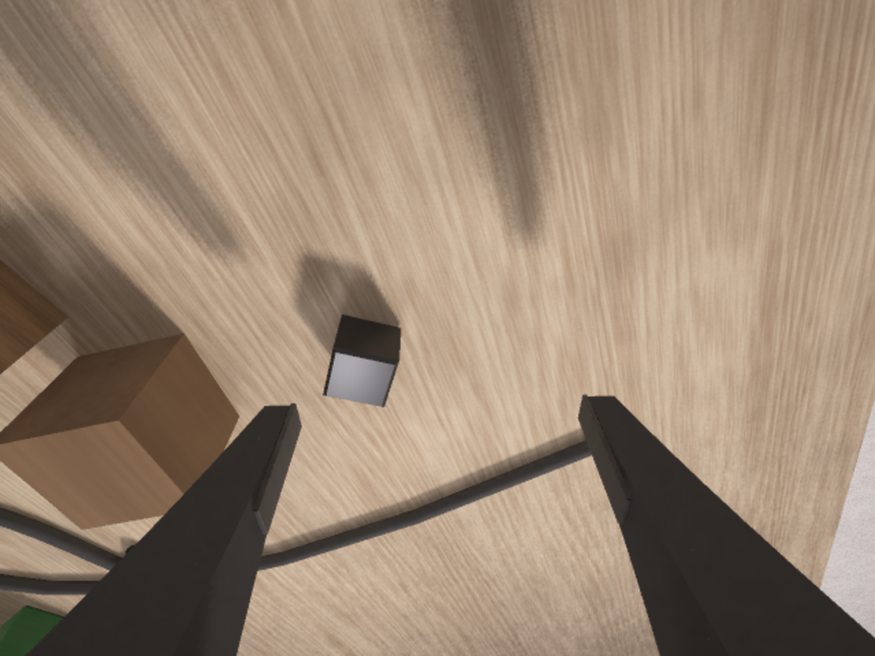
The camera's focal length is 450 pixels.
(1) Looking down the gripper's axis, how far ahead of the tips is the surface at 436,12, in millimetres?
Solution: 31
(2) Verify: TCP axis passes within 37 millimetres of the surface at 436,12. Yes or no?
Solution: No
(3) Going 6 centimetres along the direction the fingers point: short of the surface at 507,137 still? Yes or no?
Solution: No
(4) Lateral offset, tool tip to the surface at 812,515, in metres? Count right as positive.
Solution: 0.175
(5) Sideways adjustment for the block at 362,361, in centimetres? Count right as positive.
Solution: -2.1
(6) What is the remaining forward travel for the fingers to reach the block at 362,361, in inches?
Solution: 0.5
